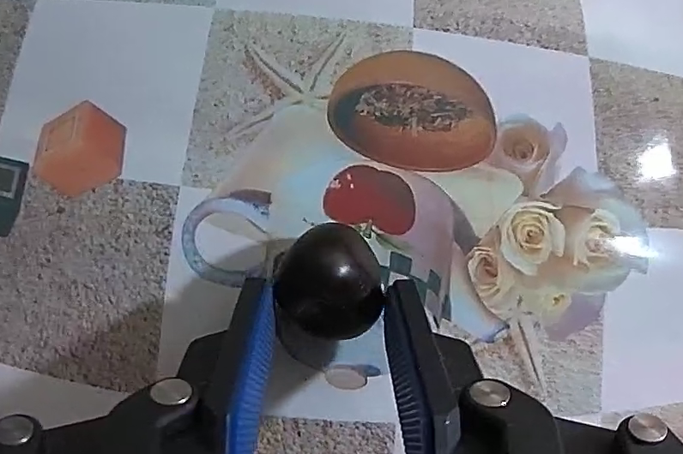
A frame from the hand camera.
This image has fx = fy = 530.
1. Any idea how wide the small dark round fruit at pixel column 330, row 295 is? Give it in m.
0.03 m
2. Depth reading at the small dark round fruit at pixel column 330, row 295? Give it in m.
0.12 m
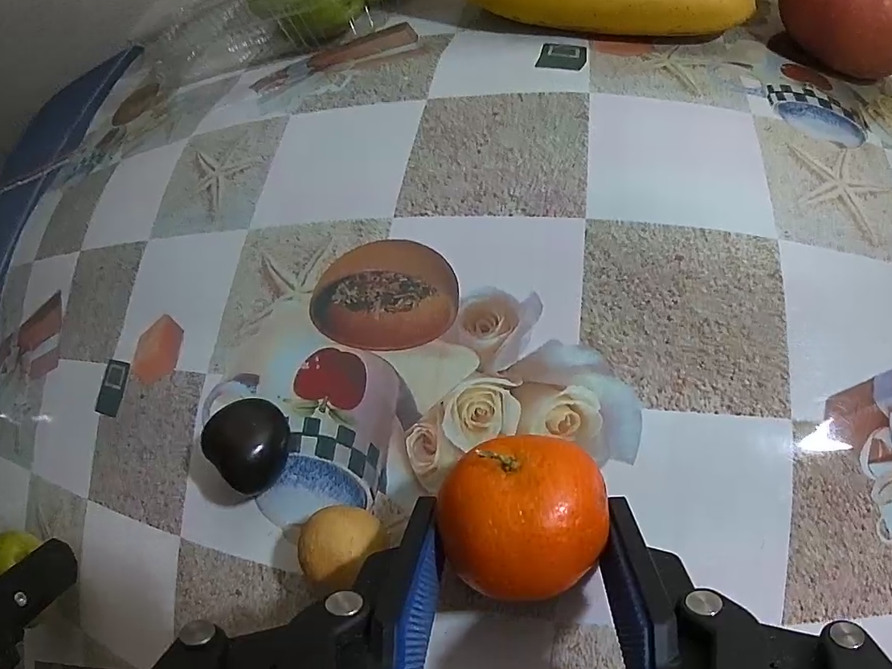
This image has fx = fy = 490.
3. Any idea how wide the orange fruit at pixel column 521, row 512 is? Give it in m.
0.04 m
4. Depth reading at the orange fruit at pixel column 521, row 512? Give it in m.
0.10 m
